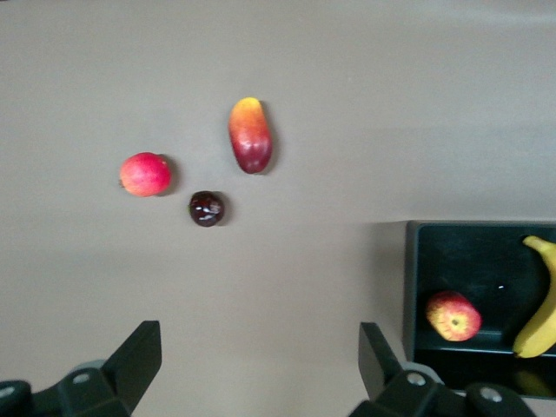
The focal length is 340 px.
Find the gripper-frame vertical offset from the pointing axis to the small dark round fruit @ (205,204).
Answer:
It's 4 centimeters up in the gripper's frame.
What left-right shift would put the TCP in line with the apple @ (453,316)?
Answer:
Something like 26 centimeters to the right.
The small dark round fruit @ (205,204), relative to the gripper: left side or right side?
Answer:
Confirmed: left.
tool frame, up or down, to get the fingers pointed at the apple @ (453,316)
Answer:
You'd move down.
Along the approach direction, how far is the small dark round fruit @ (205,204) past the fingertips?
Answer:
I'd say 40 centimeters.
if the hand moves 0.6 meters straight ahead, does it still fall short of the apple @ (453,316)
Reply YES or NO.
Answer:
NO
